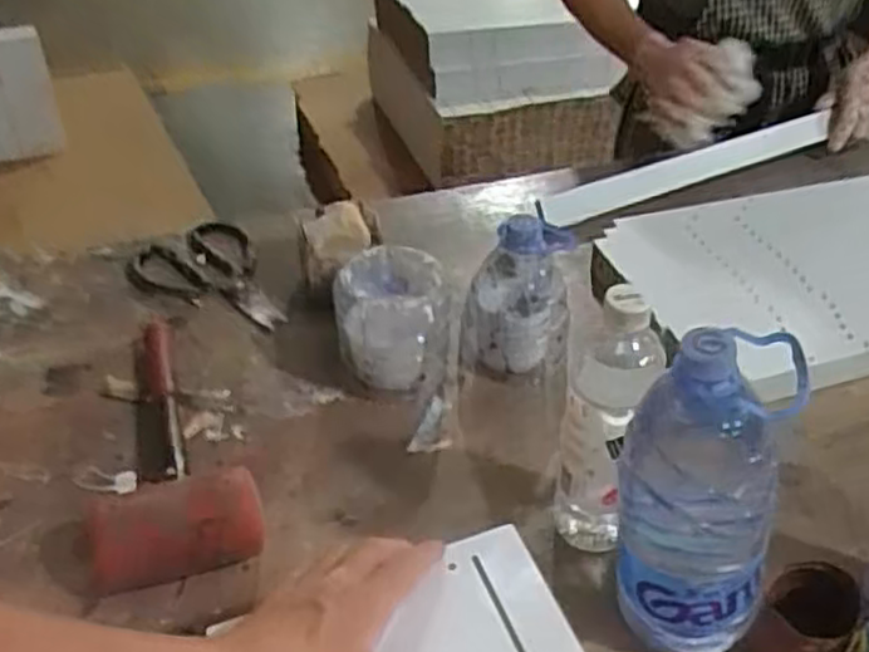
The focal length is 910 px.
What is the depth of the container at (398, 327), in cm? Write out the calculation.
Edges: (391, 245), (391, 392)
Physical span ≈ 12.7 cm
Span in the image = 392 - 245 = 147 px
Distance from the camera = focal length × physical span / span in the image = 910 × 12.7 / 147 = 78.6 cm
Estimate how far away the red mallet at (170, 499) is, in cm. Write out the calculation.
Edges: (156, 320), (156, 586)
Physical span ≈ 20.3 cm
Span in the image = 586 - 320 = 266 px
Distance from the camera = focal length × physical span / span in the image = 910 × 20.3 / 266 = 69.4 cm
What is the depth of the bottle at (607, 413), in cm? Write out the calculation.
Edges: (638, 290), (567, 543)
Physical span ≈ 18.4 cm
Span in the image = √((638 - 567)² + (543 - 290)²) = 263 px
Distance from the camera = focal length × physical span / span in the image = 910 × 18.4 / 263 = 63.7 cm
